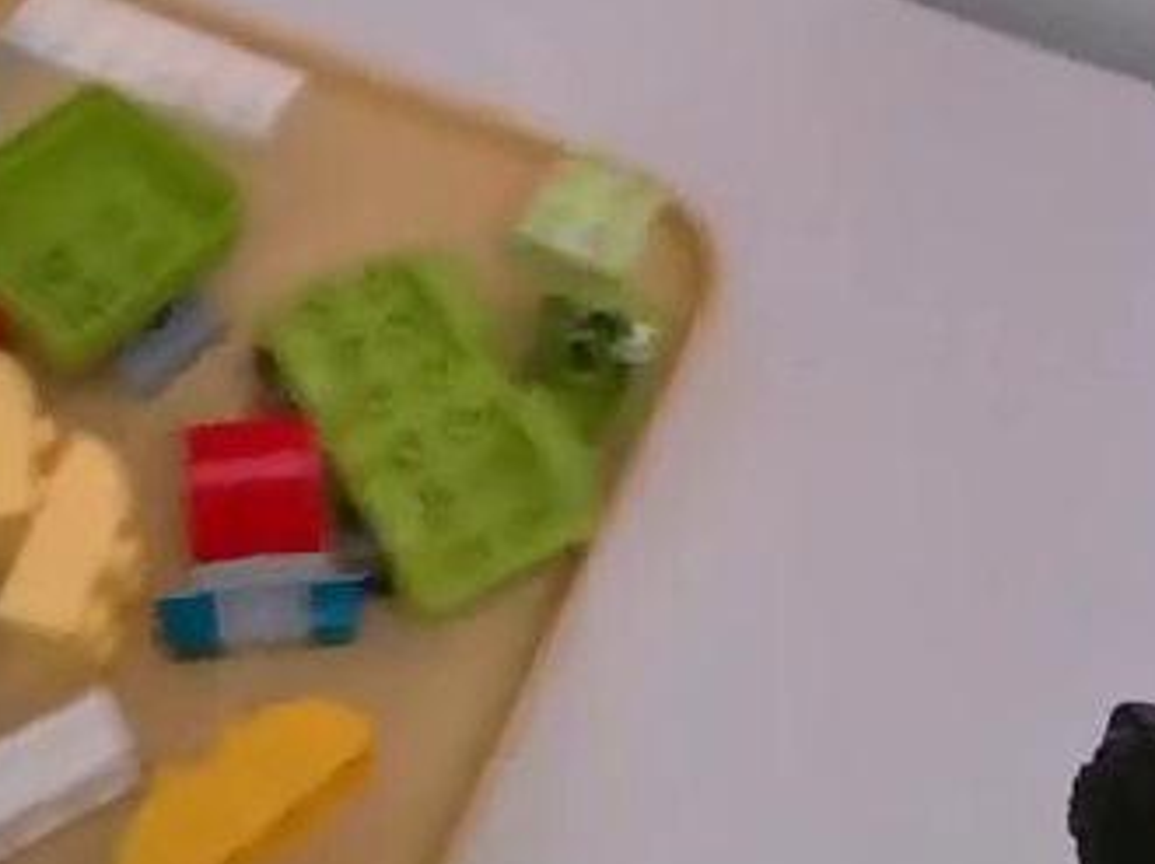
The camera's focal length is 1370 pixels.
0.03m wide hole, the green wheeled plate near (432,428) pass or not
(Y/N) N
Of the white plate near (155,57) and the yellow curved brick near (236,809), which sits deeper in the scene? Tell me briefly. The white plate, I'd say.
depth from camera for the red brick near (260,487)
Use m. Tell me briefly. Roughly 0.329m.
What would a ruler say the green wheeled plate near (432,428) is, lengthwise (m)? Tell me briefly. close to 0.094m
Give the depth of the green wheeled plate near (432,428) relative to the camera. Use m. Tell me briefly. Looks like 0.340m.
